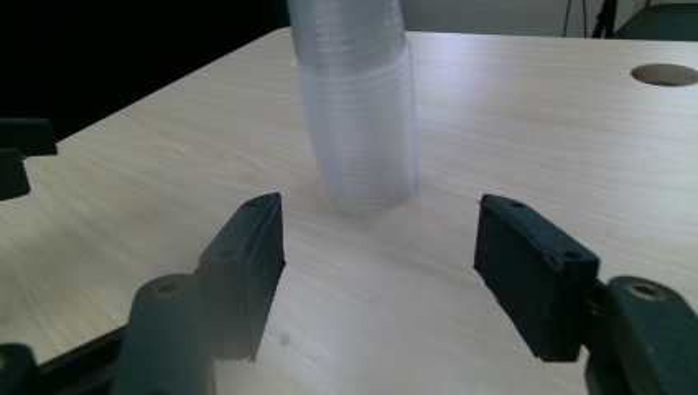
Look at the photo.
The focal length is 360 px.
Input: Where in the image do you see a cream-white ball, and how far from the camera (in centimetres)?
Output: I don't see any cream-white ball in this image.
